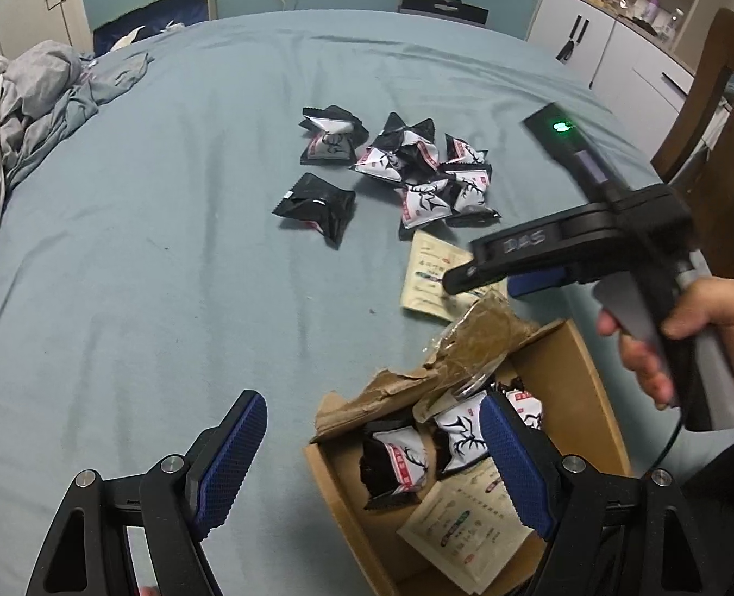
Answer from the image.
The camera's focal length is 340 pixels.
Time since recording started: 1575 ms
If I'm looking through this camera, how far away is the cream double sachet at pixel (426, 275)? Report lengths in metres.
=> 0.272
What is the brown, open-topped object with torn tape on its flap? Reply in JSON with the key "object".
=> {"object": "cardboard box"}
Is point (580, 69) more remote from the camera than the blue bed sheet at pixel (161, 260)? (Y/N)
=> Y
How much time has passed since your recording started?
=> 1575 ms
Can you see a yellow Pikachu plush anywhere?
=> No, there isn't one.
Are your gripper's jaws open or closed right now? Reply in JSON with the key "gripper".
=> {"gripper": "open"}
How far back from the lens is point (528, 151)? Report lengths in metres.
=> 0.379
